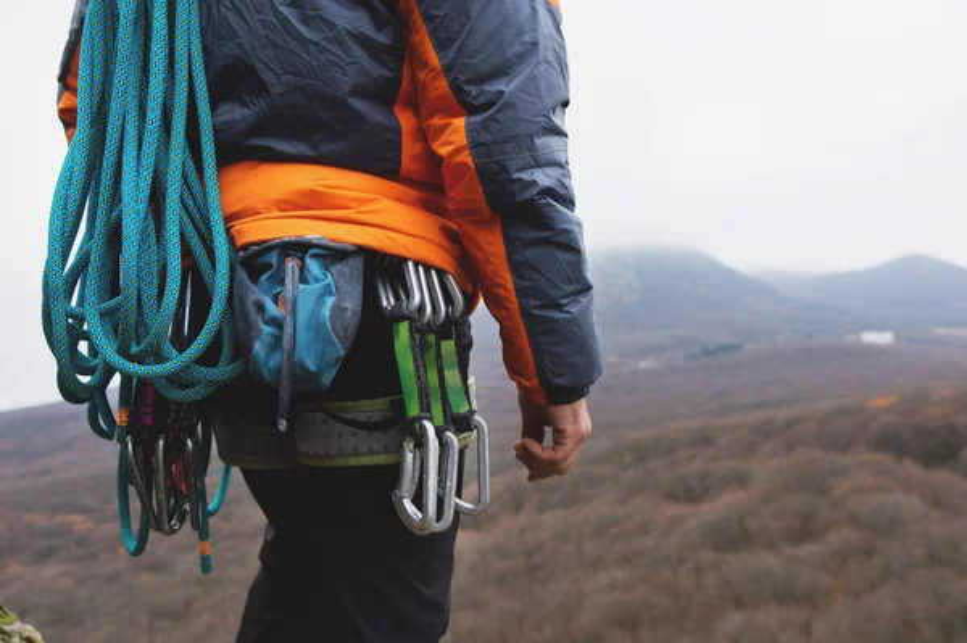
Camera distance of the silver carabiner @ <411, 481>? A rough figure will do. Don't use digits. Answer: Seventy-two centimetres
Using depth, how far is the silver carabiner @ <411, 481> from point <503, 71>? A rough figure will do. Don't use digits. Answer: Thirty-seven centimetres
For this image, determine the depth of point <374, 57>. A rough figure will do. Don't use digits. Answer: Seventy-two centimetres
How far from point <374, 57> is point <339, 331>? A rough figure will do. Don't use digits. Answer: Twenty-five centimetres
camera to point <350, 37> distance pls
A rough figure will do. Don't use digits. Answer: Seventy-one centimetres
